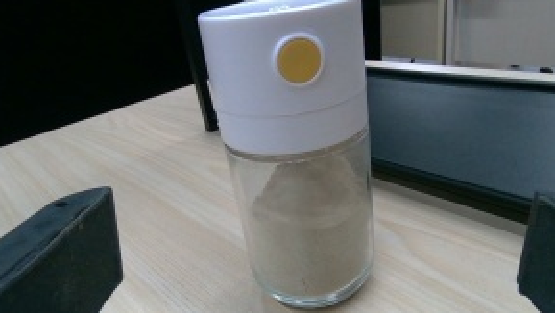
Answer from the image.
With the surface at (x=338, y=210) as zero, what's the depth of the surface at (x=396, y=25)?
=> That's about 154.6 centimeters.
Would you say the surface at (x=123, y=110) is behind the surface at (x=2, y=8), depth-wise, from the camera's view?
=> Nope
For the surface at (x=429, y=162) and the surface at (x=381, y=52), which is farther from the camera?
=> The surface at (x=381, y=52), it's more distant.
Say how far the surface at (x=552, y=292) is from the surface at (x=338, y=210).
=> roughly 9.6 centimeters
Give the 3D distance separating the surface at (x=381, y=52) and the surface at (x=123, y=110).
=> roughly 131.2 centimeters
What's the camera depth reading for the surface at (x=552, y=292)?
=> Somewhere near 8.3 centimeters.
